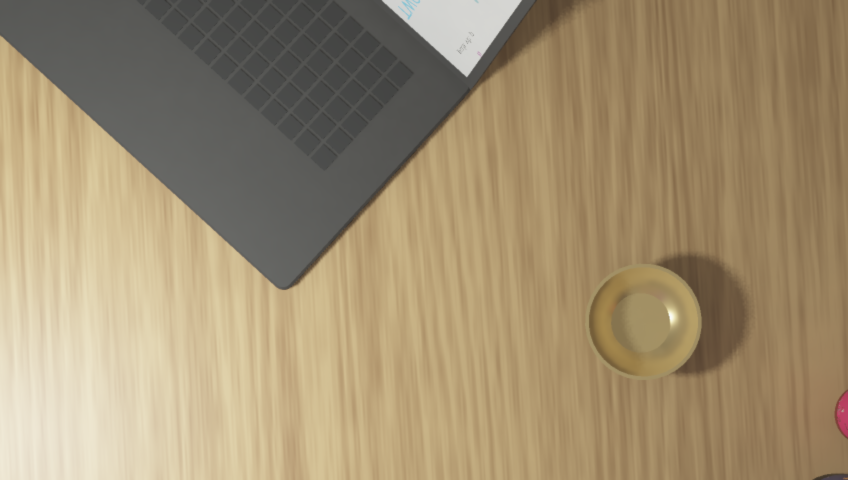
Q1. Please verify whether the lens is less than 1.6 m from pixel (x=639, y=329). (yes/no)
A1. No

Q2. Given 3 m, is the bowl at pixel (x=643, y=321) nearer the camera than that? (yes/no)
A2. Yes

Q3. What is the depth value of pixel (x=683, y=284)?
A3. 2.15 m

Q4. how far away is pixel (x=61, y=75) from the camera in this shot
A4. 2.18 m

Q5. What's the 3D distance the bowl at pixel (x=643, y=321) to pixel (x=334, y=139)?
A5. 0.30 m

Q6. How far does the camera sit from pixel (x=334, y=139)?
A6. 2.17 m

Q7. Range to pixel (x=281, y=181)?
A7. 2.17 m

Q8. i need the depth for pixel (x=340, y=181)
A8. 2.17 m

